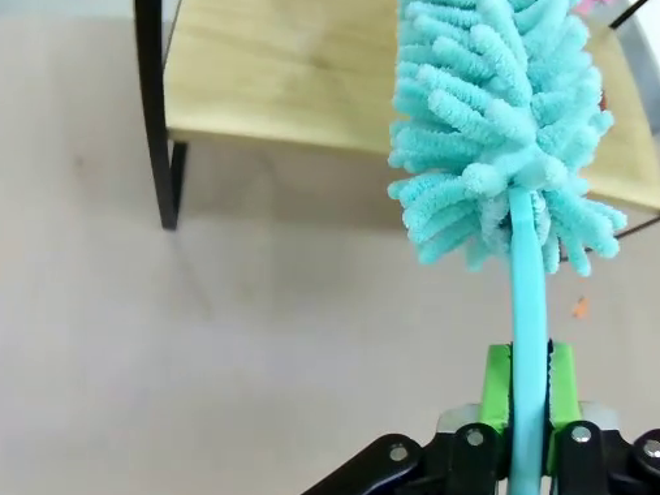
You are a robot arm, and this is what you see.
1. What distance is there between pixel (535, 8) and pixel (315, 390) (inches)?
~13.0 in
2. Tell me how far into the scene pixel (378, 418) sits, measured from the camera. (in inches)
~16.0 in
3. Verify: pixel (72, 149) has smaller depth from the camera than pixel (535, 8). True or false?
false
